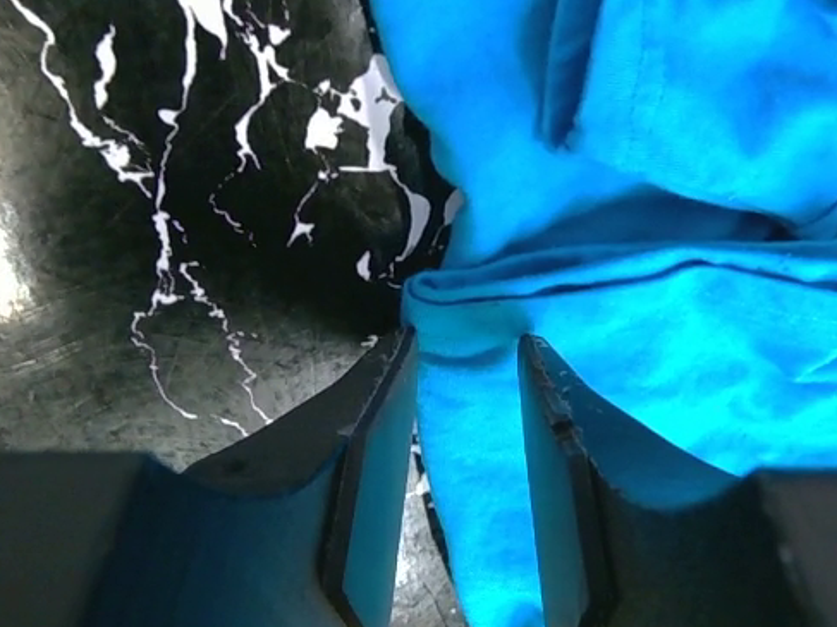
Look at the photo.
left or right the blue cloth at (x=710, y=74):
Right
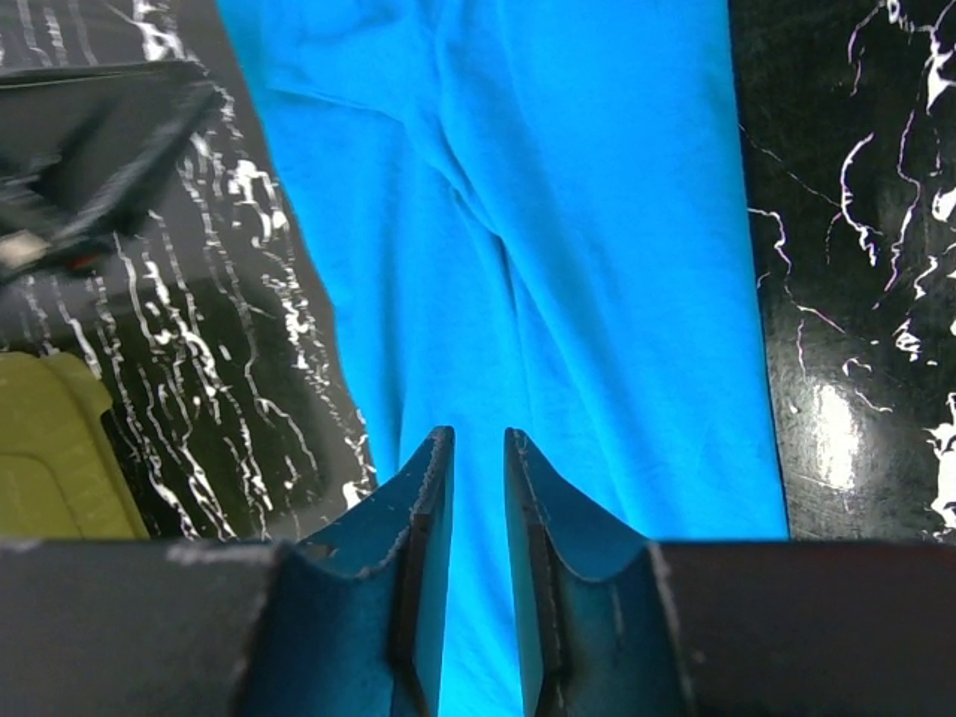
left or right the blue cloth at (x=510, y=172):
Right
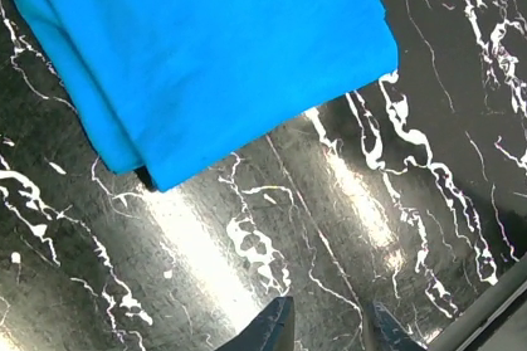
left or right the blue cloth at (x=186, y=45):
Left
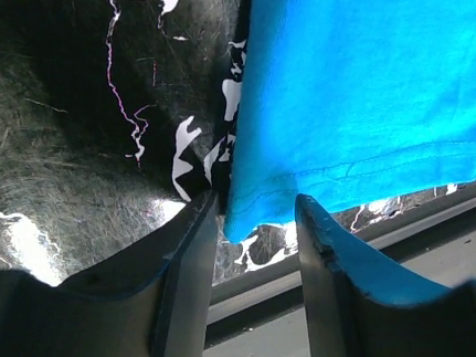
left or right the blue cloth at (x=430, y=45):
Right
